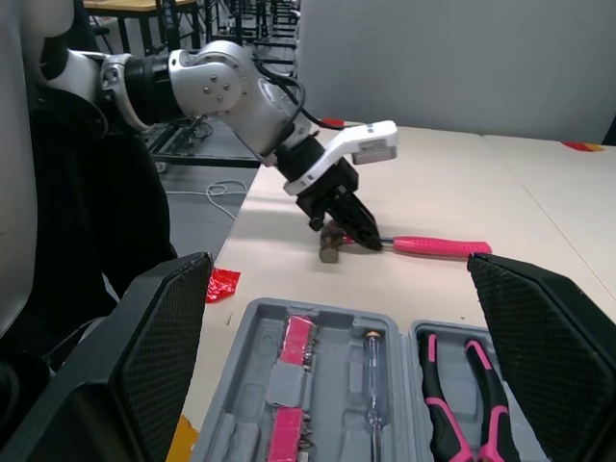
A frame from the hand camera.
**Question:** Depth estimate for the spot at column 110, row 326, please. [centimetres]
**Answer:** 6.4 cm

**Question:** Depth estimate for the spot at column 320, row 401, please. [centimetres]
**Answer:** 24.5 cm

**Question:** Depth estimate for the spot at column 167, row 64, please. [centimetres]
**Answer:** 31.3 cm

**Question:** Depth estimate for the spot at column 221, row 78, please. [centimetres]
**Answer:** 30.9 cm

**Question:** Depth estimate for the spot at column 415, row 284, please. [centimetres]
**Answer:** 35.8 cm

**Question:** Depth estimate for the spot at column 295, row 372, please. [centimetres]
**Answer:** 25.4 cm

